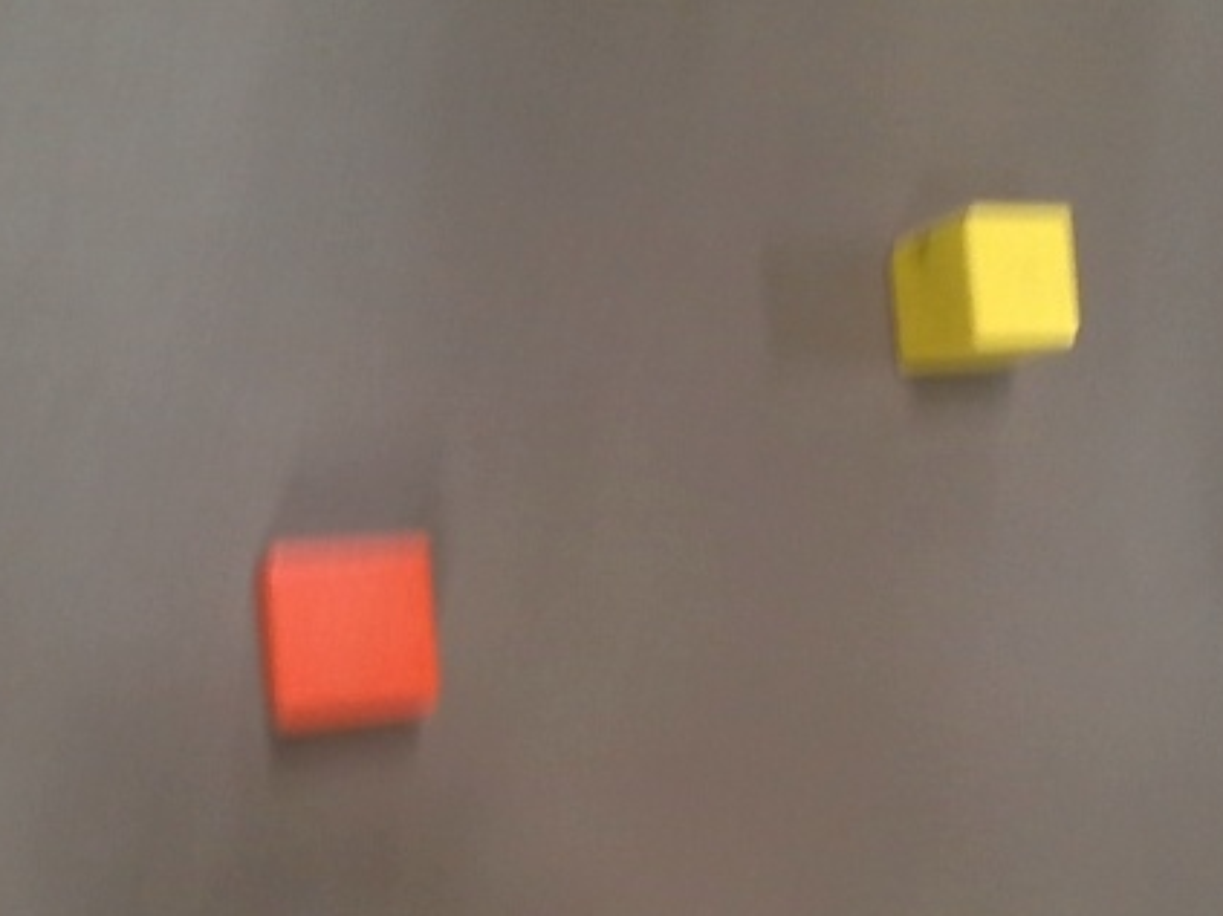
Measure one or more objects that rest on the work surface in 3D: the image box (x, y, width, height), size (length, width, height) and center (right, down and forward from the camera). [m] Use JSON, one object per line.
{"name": "yellow cube", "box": [891, 202, 187, 174], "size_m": [0.059, 0.050, 0.048], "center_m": [0.143, -0.062, 0.460]}

